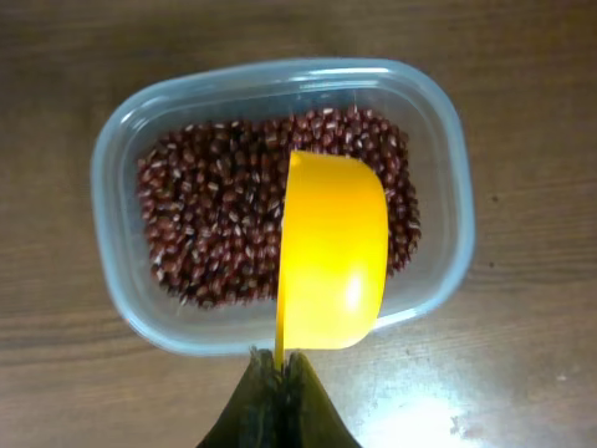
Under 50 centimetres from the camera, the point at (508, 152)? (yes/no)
Yes.
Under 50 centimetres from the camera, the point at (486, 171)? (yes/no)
Yes.
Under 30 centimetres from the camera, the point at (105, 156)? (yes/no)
Yes.
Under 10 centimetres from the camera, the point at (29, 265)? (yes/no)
No.
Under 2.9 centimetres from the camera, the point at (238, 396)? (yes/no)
No.
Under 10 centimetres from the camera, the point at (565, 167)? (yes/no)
No.
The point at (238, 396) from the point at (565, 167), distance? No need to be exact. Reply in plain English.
Going straight from the point at (238, 396) to the point at (565, 167) covers 28 centimetres.
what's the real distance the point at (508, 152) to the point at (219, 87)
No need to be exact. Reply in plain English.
Between the point at (508, 152) and the point at (219, 87), the distance is 20 centimetres.
